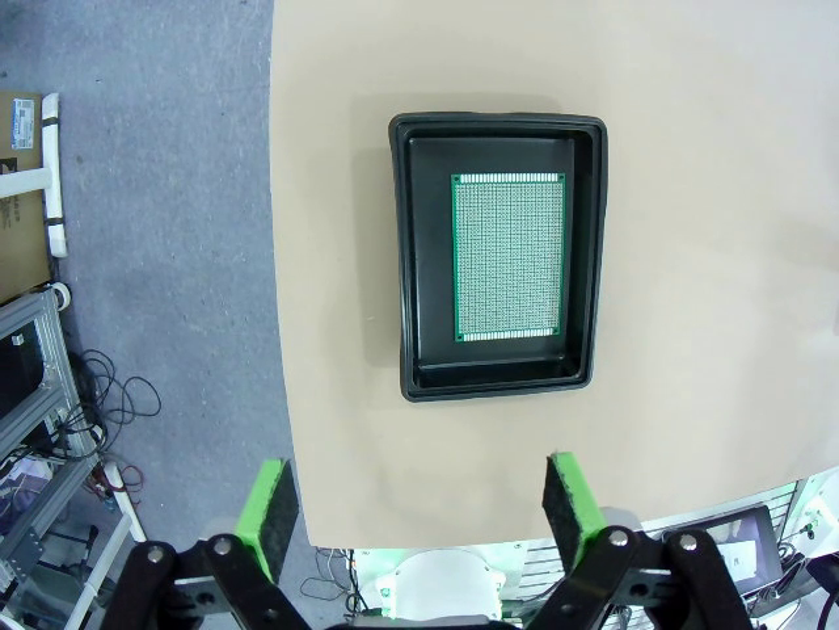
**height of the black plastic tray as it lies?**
about 1.3 inches

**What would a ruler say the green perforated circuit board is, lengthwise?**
about 4.7 inches

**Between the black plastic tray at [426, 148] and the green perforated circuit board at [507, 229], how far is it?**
about 3.1 inches

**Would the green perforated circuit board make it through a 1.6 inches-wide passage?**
no

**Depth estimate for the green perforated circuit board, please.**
about 12.5 inches

